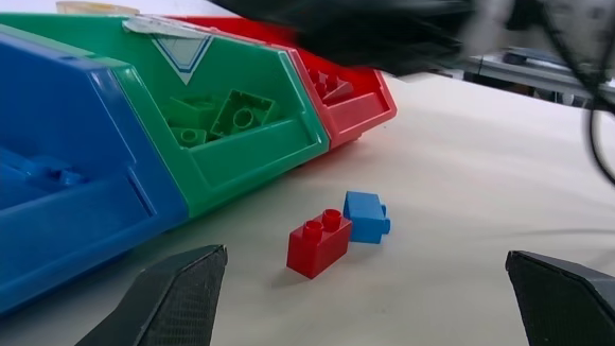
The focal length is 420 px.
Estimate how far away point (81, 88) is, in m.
0.174
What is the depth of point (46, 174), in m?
0.194
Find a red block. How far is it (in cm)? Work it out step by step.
Position in the image: (319, 242)
Edge pixels: (288, 266), (349, 220)
Apparent span = √((349 − 288)² + (266 − 220)²) = 76 px
Physical span ≈ 4.0 cm
Distance = focal length × physical span / apparent span = 420 × 4.0 / 76 = 22.1 cm
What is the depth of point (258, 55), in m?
0.290
